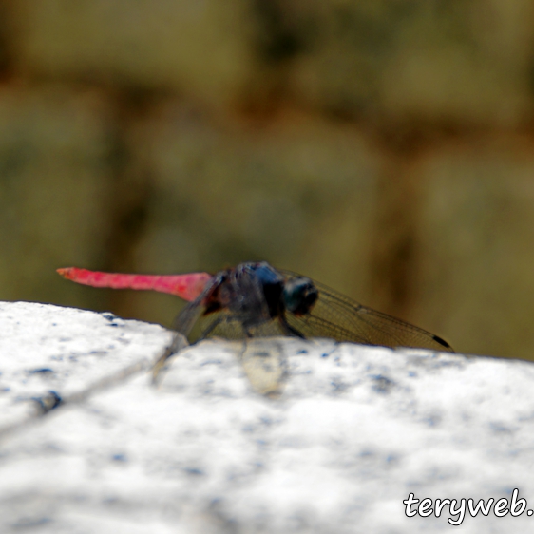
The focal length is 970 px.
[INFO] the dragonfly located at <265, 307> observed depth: 6 in
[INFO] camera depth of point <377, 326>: 6 in
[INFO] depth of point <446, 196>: 8 in
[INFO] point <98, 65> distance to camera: 8 in
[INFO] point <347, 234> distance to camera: 8 in
